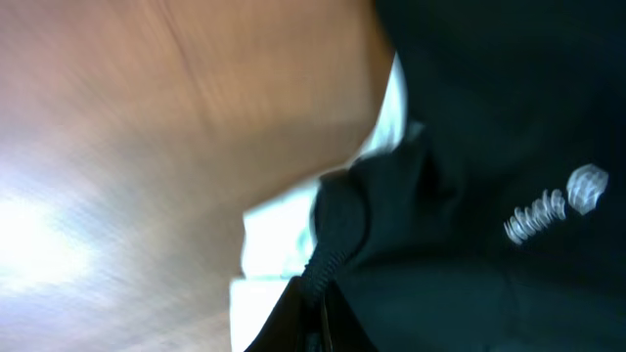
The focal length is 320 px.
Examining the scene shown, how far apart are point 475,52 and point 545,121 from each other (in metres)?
0.059

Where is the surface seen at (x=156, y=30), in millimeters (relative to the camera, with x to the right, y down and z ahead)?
(-91, -86, 187)

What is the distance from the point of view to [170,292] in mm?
189

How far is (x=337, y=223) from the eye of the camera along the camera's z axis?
181mm

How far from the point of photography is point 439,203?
0.193 meters

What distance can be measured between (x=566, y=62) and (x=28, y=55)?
31.4cm

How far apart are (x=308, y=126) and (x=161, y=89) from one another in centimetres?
9.0

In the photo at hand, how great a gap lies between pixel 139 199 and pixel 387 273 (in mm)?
153

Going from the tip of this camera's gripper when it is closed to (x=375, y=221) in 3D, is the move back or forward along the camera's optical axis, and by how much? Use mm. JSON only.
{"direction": "forward", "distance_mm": 93}

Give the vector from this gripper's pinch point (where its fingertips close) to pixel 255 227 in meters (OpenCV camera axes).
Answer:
(-0.033, -0.003, 0.099)

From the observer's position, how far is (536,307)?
0.182 metres

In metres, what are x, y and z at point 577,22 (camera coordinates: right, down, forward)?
(0.160, -0.091, 0.188)

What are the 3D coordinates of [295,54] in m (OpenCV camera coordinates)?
(-0.009, -0.075, 0.196)

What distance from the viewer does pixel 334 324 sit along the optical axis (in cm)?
6.3

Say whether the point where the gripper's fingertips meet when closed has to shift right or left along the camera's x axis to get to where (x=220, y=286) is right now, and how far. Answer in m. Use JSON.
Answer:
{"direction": "left", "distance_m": 0.054}

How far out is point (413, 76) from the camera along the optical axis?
7.78 inches

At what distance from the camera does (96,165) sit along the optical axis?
0.183 m

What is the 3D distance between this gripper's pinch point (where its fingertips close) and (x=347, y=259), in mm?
91

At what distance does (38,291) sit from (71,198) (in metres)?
0.056

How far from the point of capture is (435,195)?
0.636 feet

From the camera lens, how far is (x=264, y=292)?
19.0 centimetres

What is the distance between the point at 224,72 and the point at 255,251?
0.110m
